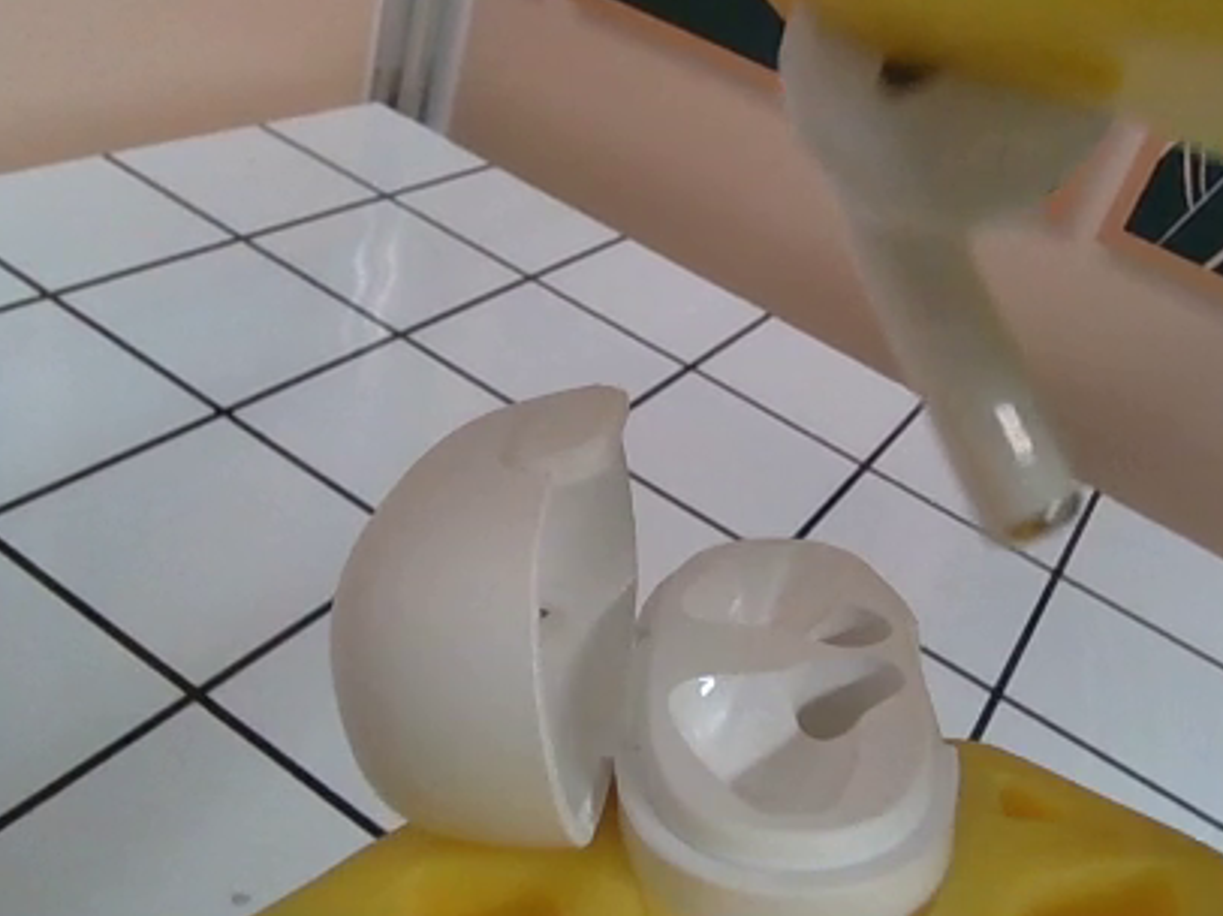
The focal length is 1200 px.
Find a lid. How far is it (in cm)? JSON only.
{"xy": [486, 595], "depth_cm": 6.5}
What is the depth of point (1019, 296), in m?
0.668
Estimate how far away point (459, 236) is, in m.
0.634
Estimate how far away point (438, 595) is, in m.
0.066
